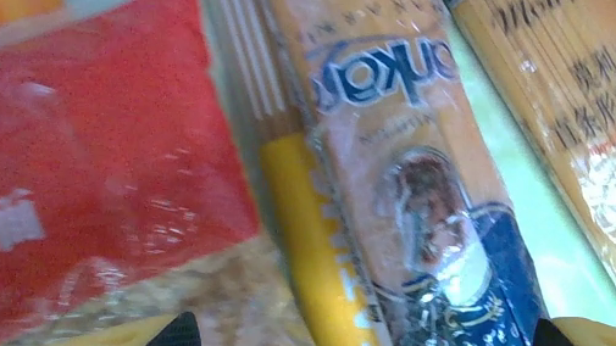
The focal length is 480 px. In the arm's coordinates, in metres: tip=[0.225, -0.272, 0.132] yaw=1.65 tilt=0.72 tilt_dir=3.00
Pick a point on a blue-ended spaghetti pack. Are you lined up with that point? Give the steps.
Blue-ended spaghetti pack: pixel (399, 173)
Spot straight below the gripper: (324, 281)
Offset right in the image ≈ 0.023 m
Offset up in the image ≈ 0.038 m
Image right, in the arm's axes = (cos(yaw), sin(yaw)) = (cos(1.65), sin(1.65)) = (-0.079, 0.997)
Image up, in the arm's axes = (-sin(yaw), cos(yaw)) = (-0.997, -0.079)
Move = offset right × image right + offset up × image up = 0.023 × (-0.079, 0.997) + 0.038 × (-0.997, -0.079) = (-0.040, 0.020) m
Target = tip + move = (0.225, -0.272) + (-0.040, 0.020) = (0.185, -0.252) m
Distance to move = √((-0.040)² + 0.020²) = 0.045 m
Lined up (within 0.02 m)? 0.045 ≥ 0.02, so no
